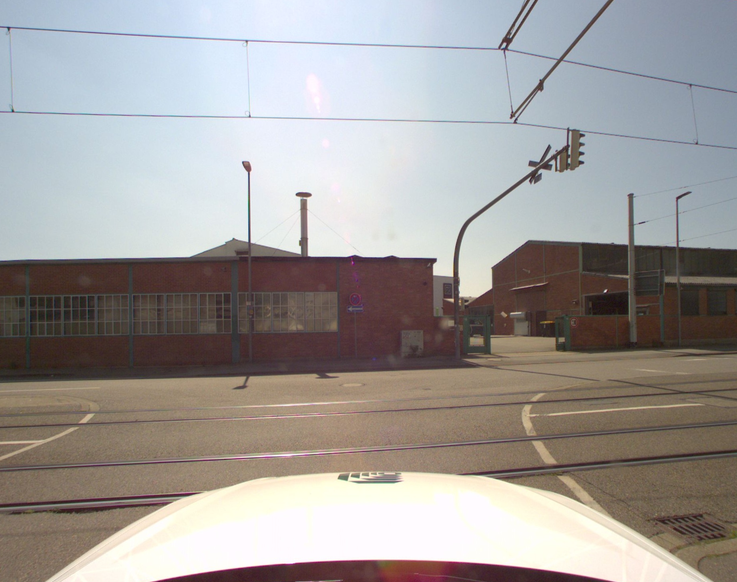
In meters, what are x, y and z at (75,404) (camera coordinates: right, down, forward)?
(-6.30, 2.42, 8.08)

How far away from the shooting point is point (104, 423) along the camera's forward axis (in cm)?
652

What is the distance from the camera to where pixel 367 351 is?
1974 centimetres

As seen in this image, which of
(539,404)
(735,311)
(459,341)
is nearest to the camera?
(539,404)

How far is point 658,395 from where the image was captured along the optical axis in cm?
786

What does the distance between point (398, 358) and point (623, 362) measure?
398 inches

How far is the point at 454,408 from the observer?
699 centimetres

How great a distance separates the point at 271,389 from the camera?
10.2 metres

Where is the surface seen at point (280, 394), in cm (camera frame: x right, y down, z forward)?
(-215, 249, 923)

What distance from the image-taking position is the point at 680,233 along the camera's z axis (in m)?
24.5

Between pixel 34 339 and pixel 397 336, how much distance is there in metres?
17.9

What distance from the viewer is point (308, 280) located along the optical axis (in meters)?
19.6

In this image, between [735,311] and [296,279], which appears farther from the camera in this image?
[735,311]

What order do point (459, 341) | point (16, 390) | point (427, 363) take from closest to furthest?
point (16, 390) < point (427, 363) < point (459, 341)

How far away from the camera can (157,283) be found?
748 inches

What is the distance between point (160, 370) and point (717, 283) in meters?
33.5

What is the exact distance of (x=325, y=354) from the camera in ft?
63.5

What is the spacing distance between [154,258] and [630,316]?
2679 cm

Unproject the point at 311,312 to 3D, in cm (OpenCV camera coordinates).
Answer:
(-289, 107, 1946)

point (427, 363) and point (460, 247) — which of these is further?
point (460, 247)

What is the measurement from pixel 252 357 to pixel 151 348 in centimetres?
506

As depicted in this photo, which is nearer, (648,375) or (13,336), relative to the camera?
(648,375)

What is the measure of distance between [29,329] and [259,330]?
11.2 meters
